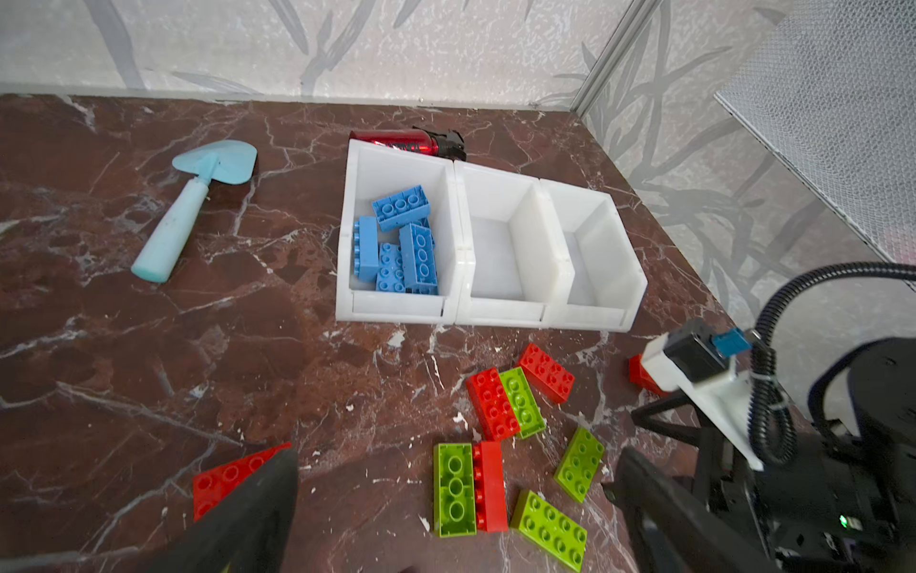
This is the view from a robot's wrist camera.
sideways move to the blue lego seen at x=399, y=209 - 6.2 centimetres left
the red lego seen at x=548, y=376 sideways distance from gripper - 10.6 centimetres right
fingertips to the lime green lego seen at x=453, y=466 - 22.2 centimetres
side shift to align with the green brick seen at x=539, y=520 - 7.6 centimetres right
